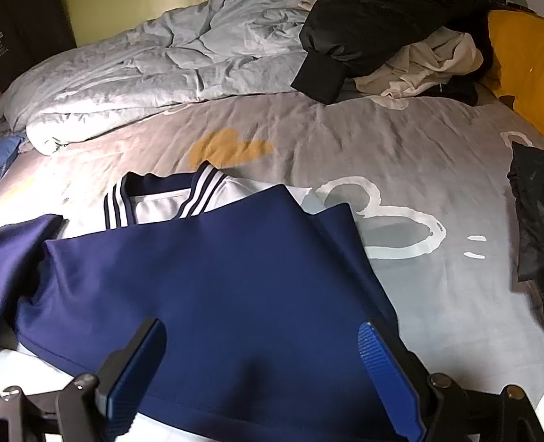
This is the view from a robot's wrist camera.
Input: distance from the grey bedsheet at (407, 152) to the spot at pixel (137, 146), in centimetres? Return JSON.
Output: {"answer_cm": 46.5}
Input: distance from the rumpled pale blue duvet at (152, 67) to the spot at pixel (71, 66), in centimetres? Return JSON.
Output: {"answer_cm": 32.0}
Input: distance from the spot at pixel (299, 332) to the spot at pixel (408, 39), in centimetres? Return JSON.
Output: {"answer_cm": 55.1}
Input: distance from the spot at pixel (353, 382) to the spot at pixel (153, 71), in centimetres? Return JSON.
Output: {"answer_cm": 84.0}
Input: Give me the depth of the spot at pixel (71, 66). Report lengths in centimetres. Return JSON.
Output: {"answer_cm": 67.6}
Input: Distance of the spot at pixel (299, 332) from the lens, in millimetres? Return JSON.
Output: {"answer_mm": 173}
